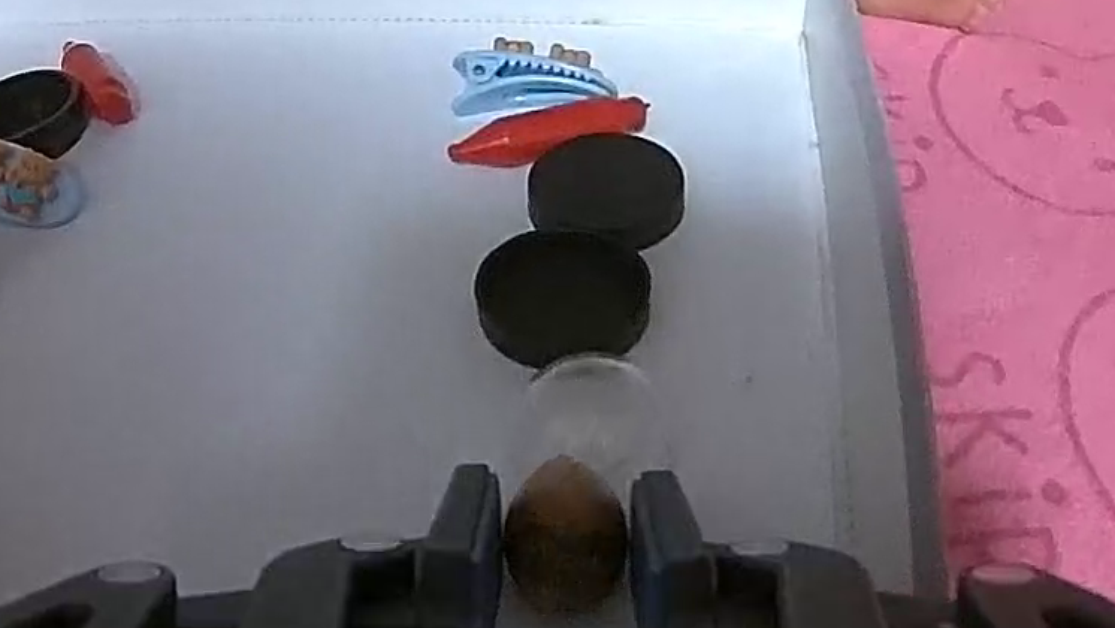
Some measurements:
width of the black cap located at (604, 183) in cm?
approx. 3.4cm
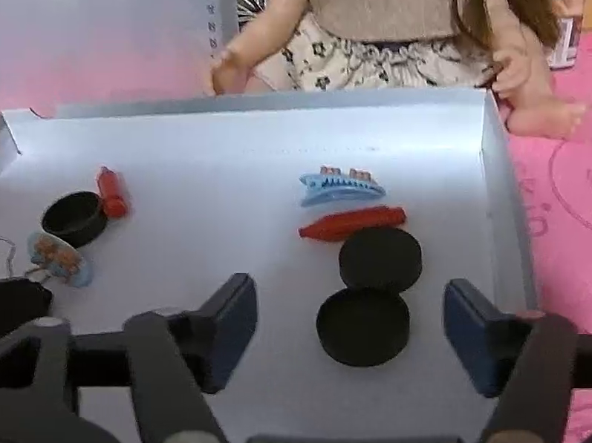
width of the black round lid located at (363, 329) in cm?
approx. 3.4cm
